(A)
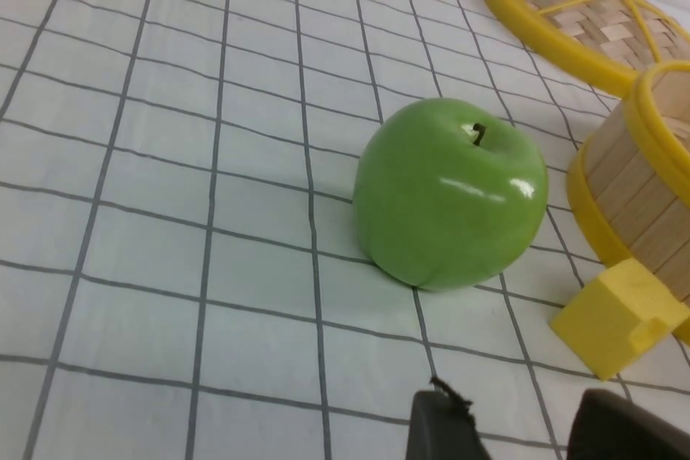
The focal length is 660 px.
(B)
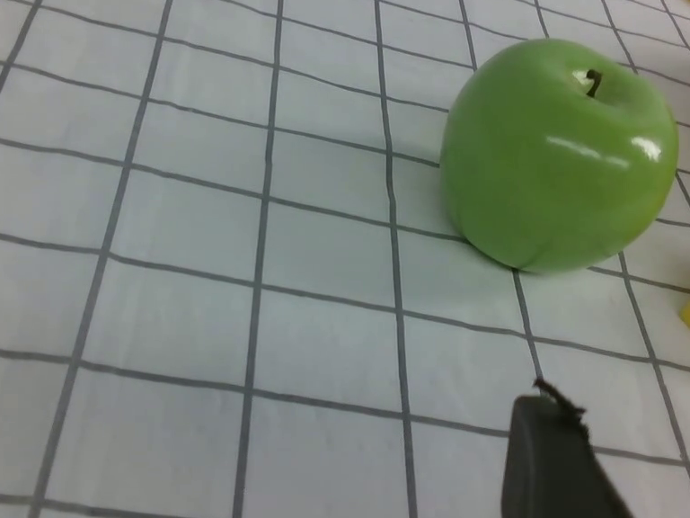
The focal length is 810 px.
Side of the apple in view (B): right.
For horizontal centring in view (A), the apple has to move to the left.
